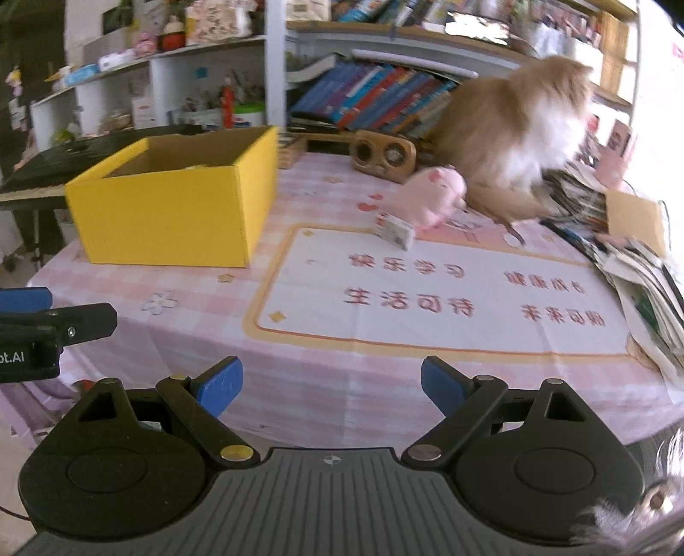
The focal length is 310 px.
camera depth of the pink plush pig located at x=431, y=197	37 cm
depth of the white mat located at x=440, y=290	33 cm
depth of the small wooden speaker located at x=382, y=155	55 cm
nearer of the spot at pixel x=285, y=410 and the spot at pixel x=491, y=199	the spot at pixel x=285, y=410
farthest of the spot at pixel x=224, y=172 and the small white carton located at x=396, y=231	the small white carton located at x=396, y=231
depth to the spot at pixel x=93, y=149	70 cm
closest between the spot at pixel x=77, y=202 and the spot at pixel x=490, y=73	the spot at pixel x=77, y=202
